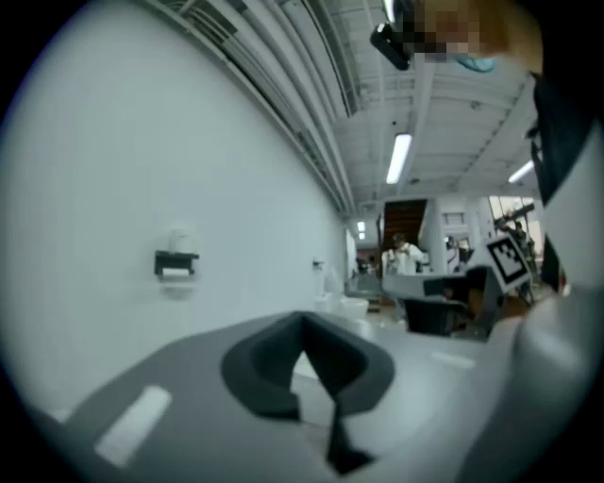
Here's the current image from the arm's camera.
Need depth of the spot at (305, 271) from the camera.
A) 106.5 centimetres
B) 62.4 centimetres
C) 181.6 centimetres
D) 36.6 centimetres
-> C
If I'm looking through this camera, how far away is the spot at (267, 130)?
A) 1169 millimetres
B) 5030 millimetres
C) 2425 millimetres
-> A
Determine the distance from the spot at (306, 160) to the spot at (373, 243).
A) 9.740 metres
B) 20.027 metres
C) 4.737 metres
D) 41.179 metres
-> C
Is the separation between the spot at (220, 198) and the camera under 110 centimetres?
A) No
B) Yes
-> B
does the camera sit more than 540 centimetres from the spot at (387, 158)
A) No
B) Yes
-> A
